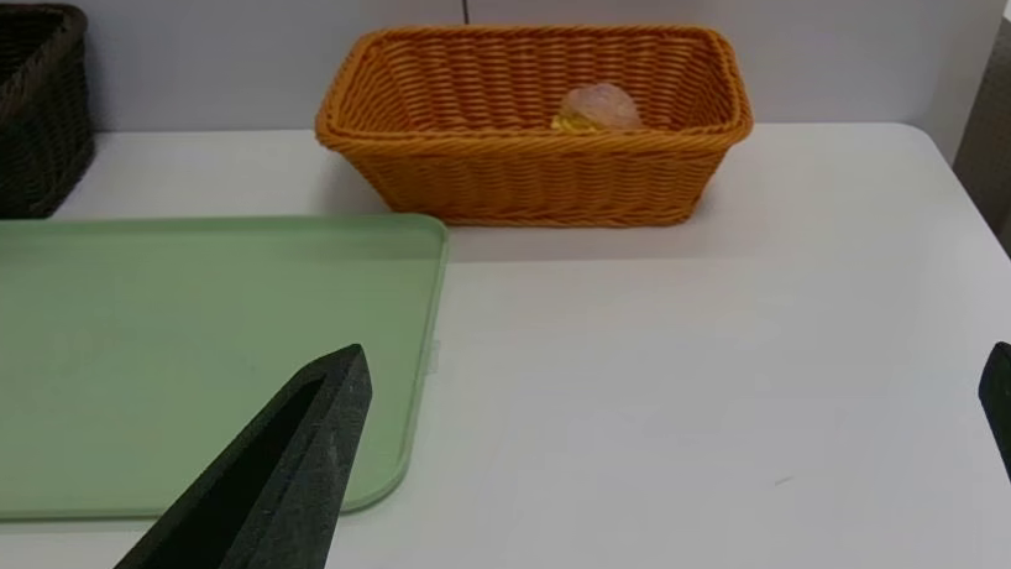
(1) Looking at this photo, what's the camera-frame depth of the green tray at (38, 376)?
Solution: 18.9 in
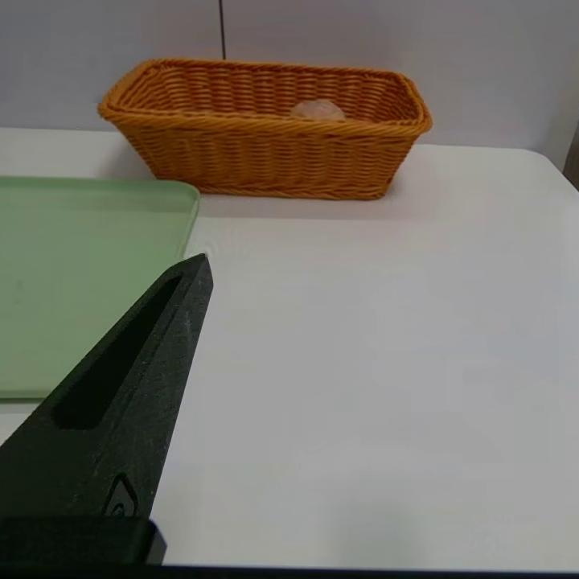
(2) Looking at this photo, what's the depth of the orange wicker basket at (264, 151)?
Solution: 18.5 in
